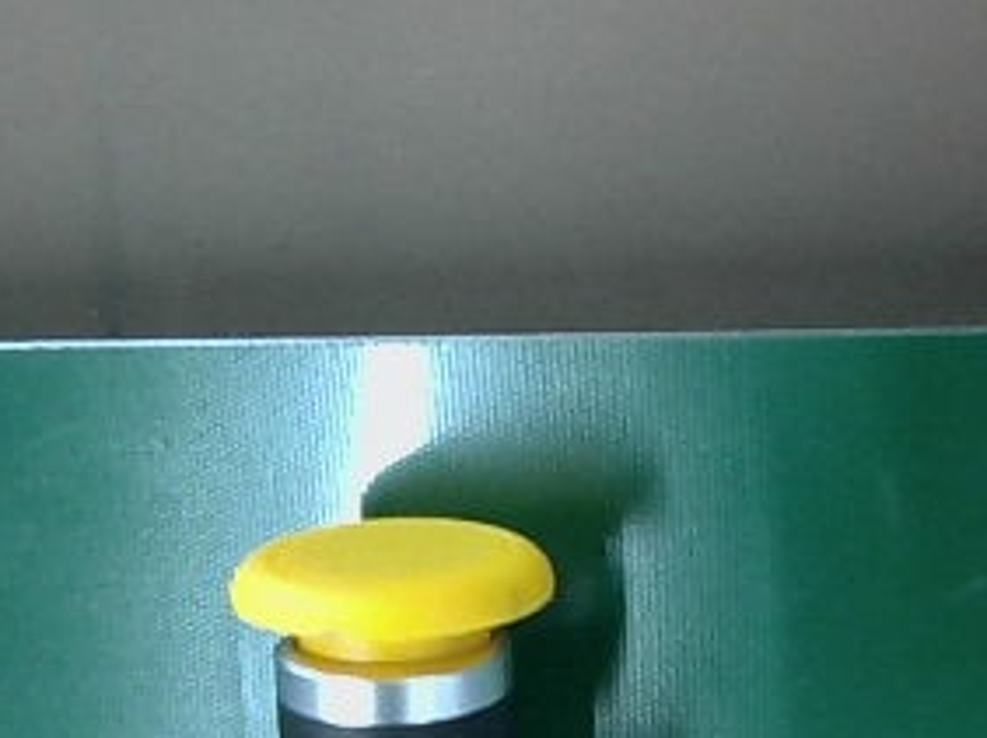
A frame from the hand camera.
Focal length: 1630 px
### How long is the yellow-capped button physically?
around 4.0 centimeters

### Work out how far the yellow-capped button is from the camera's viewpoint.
around 19.2 centimeters

